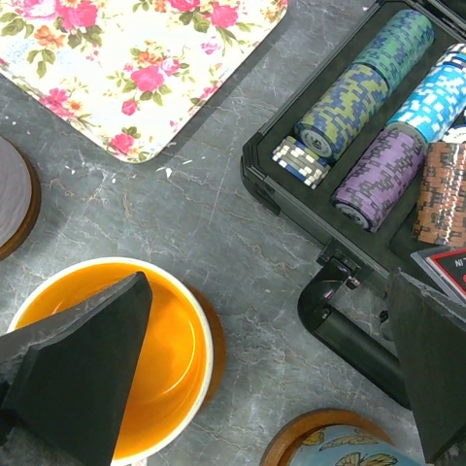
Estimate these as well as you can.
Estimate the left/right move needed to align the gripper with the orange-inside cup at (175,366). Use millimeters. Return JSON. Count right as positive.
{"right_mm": -65}
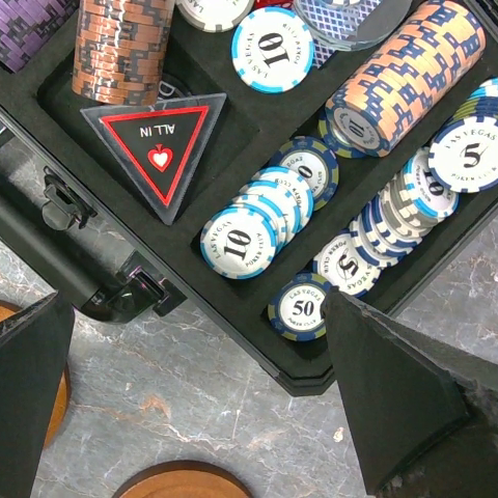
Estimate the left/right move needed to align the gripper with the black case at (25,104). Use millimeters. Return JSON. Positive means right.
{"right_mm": -82}
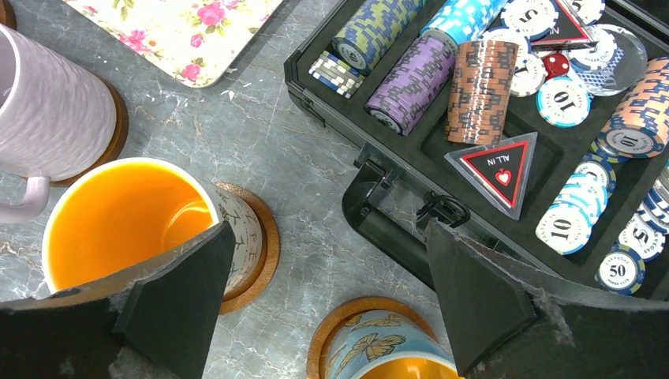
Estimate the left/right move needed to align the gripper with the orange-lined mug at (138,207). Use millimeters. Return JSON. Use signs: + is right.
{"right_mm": -128}
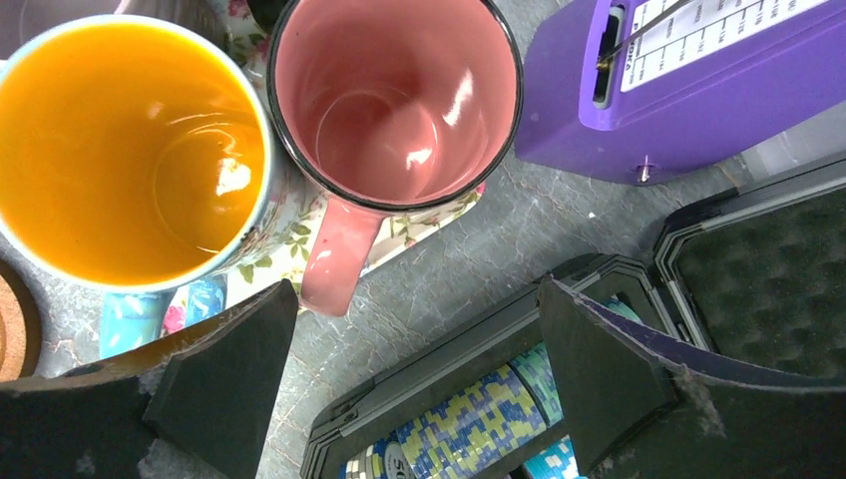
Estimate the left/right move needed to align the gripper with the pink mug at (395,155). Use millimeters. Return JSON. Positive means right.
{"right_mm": -11}
